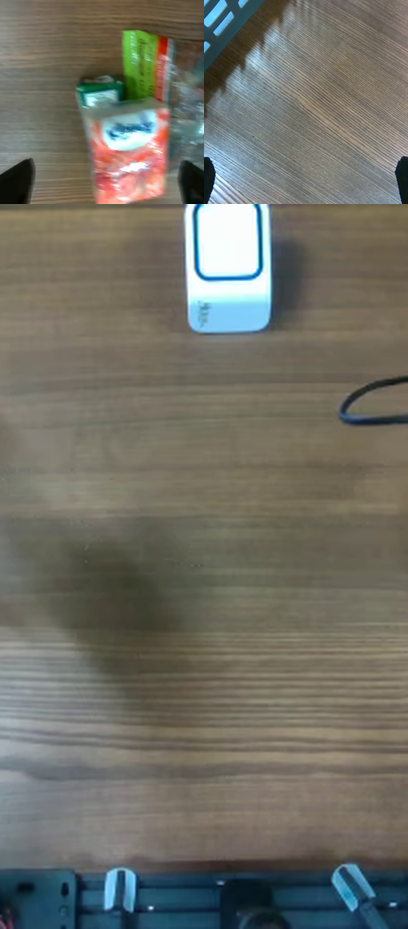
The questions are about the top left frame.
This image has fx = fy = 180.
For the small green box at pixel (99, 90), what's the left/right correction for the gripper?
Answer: left: 0.5 cm
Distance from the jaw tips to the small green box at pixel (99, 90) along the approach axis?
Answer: roughly 5.0 cm
